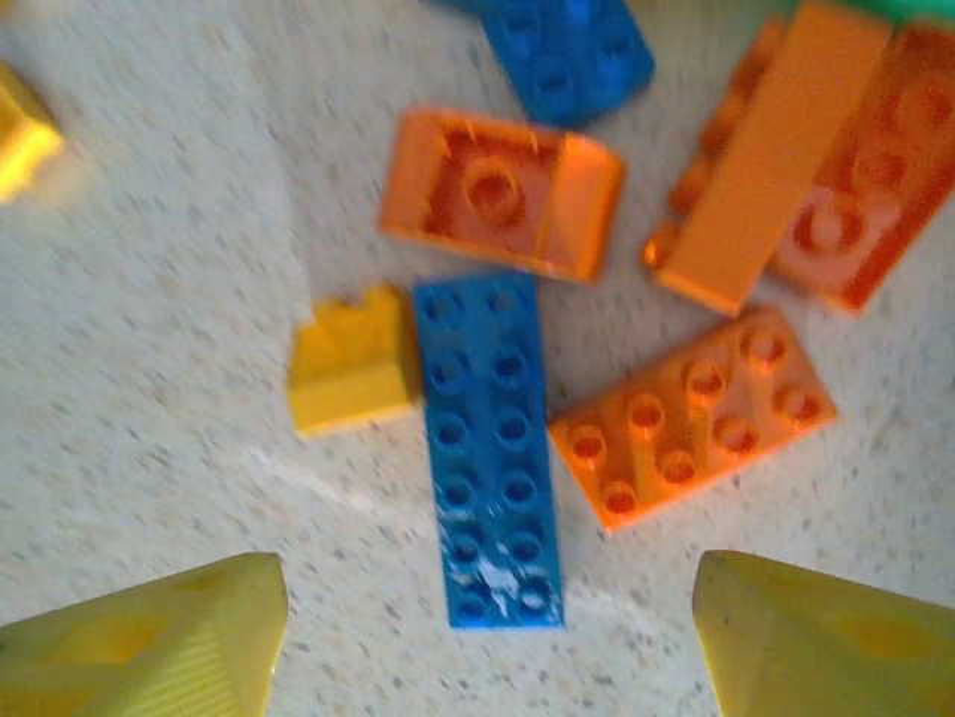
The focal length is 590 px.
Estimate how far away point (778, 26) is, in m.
0.123
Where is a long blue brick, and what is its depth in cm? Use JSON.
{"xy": [490, 448], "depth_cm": 15.1}
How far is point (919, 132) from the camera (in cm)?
13.7
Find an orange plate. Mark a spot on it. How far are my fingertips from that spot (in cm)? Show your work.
Where the fingertips would meet: at (488, 581), depth ≈ 9.3 cm
Orange plate: at (694, 416), depth ≈ 14.3 cm
Ahead = object depth - fingertip depth = 14.3 - 9.3 = 5.0 cm
Right of the fingertips ≈ 5.1 cm
Down from the fingertips ≈ -2.2 cm
Total distance = √(ahead² + right² + down²) = √(5.0² + 5.1² + (-2.2)²) = 7.5 cm
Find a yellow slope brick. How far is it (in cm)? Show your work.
Pixel: (351, 362)
Opposite edges: (288, 372), (415, 346)
Size in pixels = √((415 - 288)² + (372 - 346)²) = 130 px
Real size ≈ 3.4 cm
Distance = focal length × real size / size in pixels = 590 × 3.4 / 130 = 15.4 cm
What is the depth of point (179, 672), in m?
0.063
